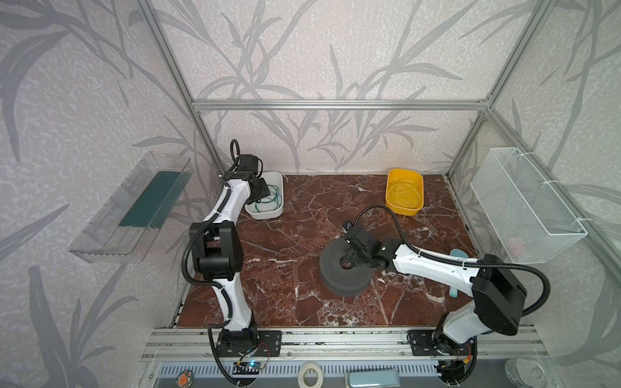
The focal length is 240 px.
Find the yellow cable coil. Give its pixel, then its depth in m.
(406, 191), 1.135 m
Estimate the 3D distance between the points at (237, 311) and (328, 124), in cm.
79.9
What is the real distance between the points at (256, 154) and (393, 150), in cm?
68.8
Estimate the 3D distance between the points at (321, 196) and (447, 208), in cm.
58.9
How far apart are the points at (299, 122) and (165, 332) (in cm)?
91.4
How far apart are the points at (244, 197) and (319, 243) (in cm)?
42.8
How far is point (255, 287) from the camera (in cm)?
87.1
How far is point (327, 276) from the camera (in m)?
0.830
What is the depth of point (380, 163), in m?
1.240
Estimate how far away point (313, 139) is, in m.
1.122
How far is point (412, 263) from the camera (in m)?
0.552
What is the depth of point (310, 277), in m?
0.895
